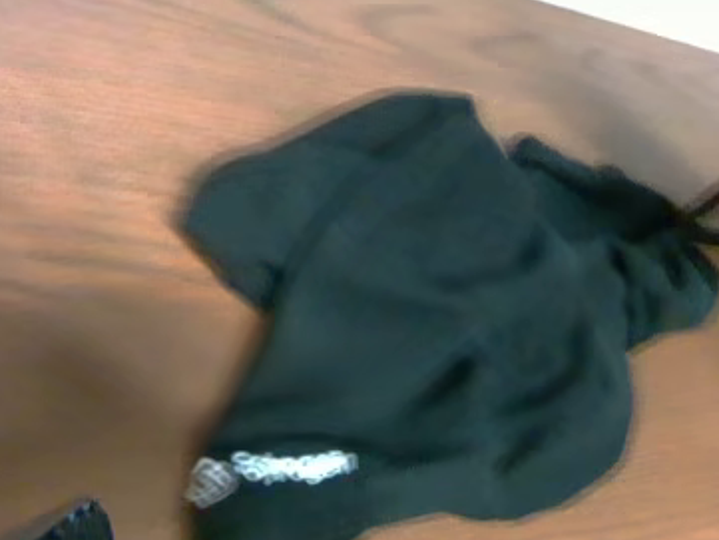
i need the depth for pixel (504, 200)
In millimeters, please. ~341 millimeters.
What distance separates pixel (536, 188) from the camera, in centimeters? ~44.2 centimeters.
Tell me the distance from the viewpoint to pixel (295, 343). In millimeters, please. ~298 millimeters.
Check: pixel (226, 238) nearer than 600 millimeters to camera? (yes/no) Yes.
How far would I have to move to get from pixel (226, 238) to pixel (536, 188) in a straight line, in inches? ~8.9 inches.
